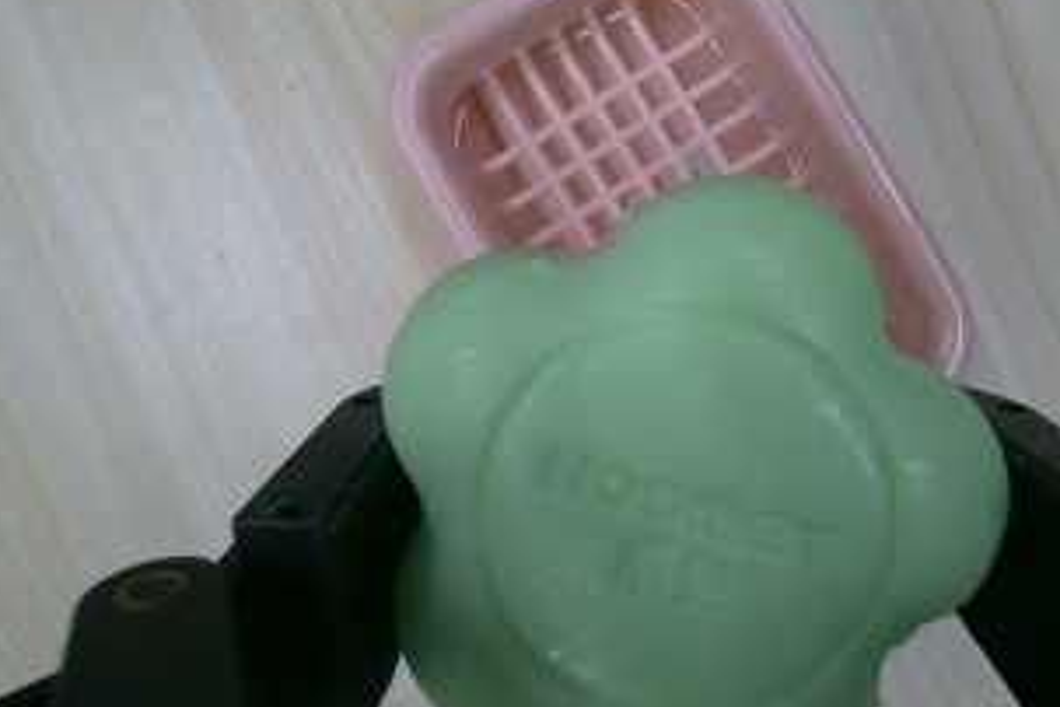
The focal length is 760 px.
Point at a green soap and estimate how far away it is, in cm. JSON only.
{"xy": [683, 491], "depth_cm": 6.9}
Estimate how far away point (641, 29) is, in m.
0.167
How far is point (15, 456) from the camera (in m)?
0.188
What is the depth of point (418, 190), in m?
0.188
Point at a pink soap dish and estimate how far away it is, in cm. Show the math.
Position in the image: (683, 117)
Edge pixels: (406, 53), (894, 174)
Span in pixels = √((894 - 406)² + (174 - 53)²) = 503 px
Actual span ≈ 10.3 cm
Depth = focal length × actual span / span in pixels = 760 × 10.3 / 503 = 15.6 cm
